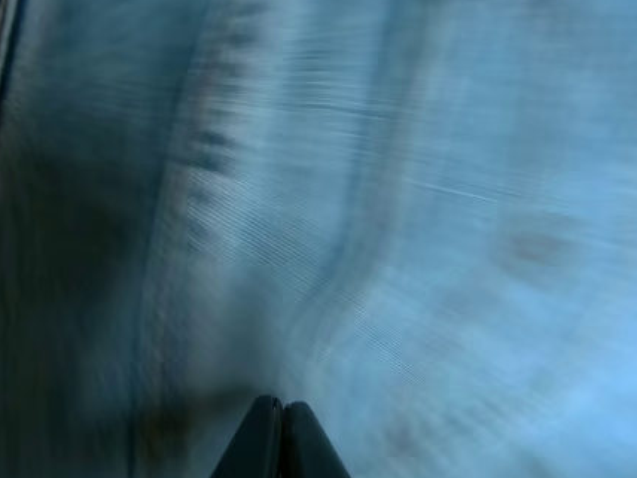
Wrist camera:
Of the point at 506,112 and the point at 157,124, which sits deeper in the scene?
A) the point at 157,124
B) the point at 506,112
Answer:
B
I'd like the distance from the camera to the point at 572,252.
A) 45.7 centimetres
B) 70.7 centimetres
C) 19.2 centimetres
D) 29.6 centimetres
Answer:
C
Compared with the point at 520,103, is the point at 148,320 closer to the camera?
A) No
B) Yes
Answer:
B
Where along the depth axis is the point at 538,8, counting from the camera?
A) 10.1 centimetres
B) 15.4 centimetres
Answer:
B
